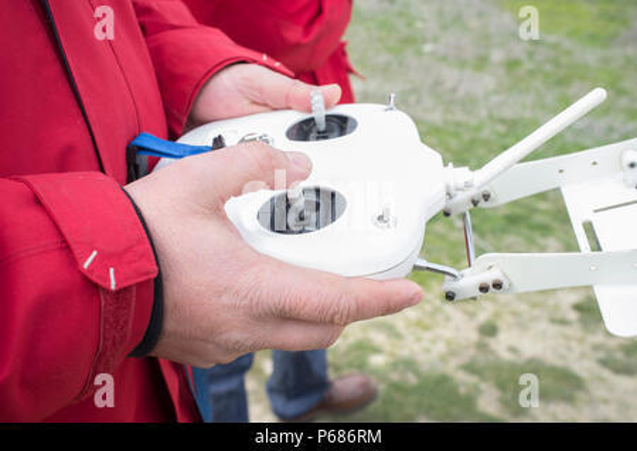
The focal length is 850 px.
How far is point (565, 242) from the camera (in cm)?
201.6
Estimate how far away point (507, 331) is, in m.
1.798
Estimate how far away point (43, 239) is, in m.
0.720
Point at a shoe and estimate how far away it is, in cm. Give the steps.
Location: (341, 397)
Edges: (283, 420), (374, 383)
Span in pixels = sqrt((374 - 283)^2 + (420 - 383)^2) = 98 px
Real span: about 20.0 cm
Depth = focal length * real span / span in pixels = 850 * 20.0 / 98 = 173.5 cm
